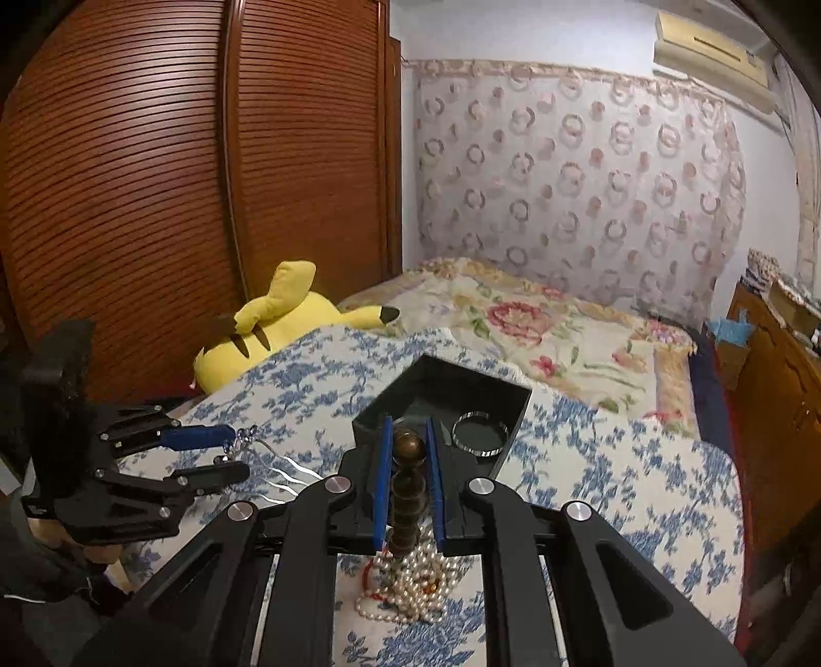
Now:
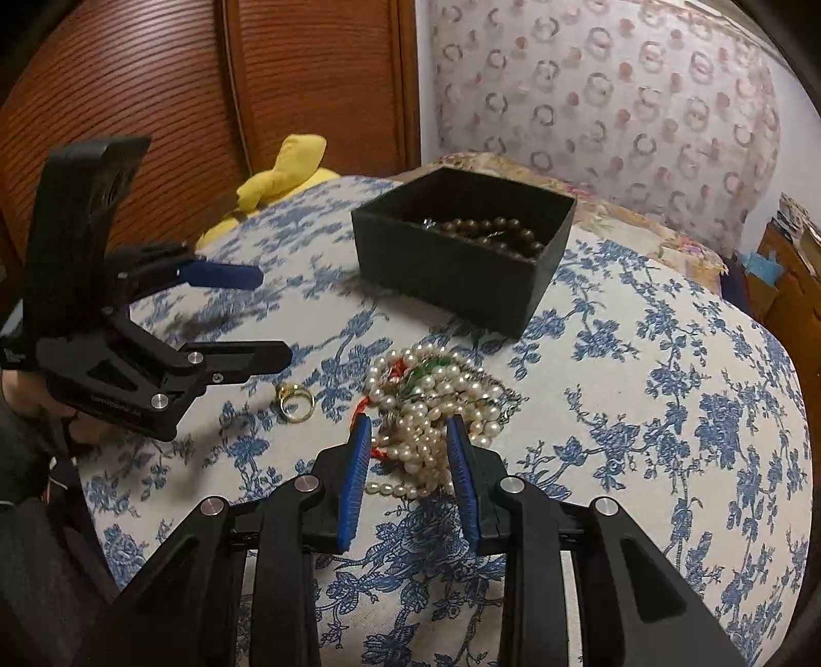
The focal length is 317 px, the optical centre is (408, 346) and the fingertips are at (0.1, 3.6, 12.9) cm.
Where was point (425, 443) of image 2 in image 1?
[411, 595]
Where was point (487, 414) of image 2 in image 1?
[449, 576]
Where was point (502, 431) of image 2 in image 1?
[459, 583]
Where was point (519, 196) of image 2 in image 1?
[488, 383]
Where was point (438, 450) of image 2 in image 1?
[419, 598]
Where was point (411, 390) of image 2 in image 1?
[401, 561]
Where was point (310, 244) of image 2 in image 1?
[312, 416]
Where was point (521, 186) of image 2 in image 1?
[489, 377]
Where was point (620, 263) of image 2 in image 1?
[569, 423]
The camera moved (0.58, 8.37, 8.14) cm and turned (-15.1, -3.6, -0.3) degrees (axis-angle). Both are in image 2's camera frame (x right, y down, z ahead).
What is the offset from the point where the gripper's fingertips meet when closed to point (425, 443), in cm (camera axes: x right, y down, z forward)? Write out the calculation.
Same point in image 1: (411, 595)
Lens distortion: too large to triangulate
Estimated depth ≈ 12.8 cm
Right of the camera ≈ 0.7 cm
Down from the camera ≈ 4.1 cm
Offset = (right, down, depth) - fingertips = (0.7, 4.1, 12.8) - (0.1, 3.6, 12.9) = (0.6, 0.5, -0.1) cm
If I closed now, would that point be between the fingertips? yes
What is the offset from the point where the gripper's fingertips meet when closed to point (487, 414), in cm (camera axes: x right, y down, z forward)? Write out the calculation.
Same point in image 1: (449, 576)
Lens distortion: too large to triangulate
Estimated depth ≈ 14.0 cm
Right of the camera = (x - centre x) * depth / focal length = (487 - 408) * 14.0 / 317 = 3.5 cm
Down from the camera = (y - centre y) * depth / focal length = (414 - 346) * 14.0 / 317 = 3.0 cm
Offset = (right, down, depth) - fingertips = (3.5, 3.0, 14.0) - (0.1, 3.6, 12.9) = (3.4, -0.6, 1.1) cm
If I closed now, would that point be between the fingertips? maybe
